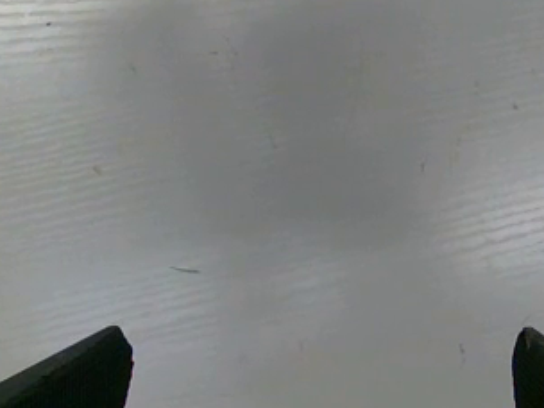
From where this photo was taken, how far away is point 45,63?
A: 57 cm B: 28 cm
B
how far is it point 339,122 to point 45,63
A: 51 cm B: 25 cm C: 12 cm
C
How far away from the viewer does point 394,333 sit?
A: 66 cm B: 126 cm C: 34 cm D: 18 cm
C
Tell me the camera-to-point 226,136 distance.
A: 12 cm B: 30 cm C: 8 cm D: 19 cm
B
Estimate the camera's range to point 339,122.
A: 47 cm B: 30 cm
B
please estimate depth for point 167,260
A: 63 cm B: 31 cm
B
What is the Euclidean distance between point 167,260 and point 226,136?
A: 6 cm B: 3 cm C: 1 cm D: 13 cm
A
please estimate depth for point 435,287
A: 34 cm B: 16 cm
A
